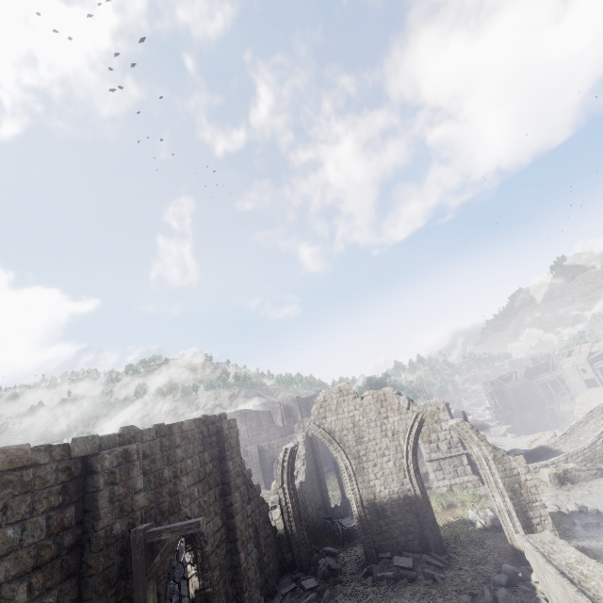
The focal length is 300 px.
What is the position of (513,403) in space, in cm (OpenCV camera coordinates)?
(5332, 2577, 7600)

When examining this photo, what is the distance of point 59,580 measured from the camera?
5539 millimetres

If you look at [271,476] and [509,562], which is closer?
[509,562]

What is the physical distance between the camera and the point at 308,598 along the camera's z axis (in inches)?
444

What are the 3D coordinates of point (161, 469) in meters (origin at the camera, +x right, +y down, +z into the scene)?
(-3.98, 4.78, 8.57)

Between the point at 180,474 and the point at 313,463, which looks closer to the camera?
the point at 180,474

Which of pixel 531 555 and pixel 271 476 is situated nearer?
pixel 531 555

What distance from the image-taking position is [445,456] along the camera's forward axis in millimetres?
22062

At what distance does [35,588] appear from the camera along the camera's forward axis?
5.19m

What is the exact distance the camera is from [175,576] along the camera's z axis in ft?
50.2

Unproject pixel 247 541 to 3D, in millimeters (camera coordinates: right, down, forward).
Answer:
(-1977, 8748, 11000)

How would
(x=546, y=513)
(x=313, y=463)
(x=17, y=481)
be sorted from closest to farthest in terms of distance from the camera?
(x=17, y=481), (x=546, y=513), (x=313, y=463)

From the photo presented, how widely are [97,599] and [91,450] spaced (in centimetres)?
265

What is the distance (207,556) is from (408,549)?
28.4 feet

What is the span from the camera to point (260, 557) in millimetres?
12078

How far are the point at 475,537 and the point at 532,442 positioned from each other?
84.1 feet

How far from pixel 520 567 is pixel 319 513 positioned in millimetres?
13023

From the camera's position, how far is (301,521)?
1434 centimetres

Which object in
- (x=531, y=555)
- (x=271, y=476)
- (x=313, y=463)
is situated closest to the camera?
(x=531, y=555)

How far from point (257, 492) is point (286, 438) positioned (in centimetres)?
2410

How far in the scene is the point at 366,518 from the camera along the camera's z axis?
13430mm

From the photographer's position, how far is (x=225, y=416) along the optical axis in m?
12.7

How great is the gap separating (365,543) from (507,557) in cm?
567
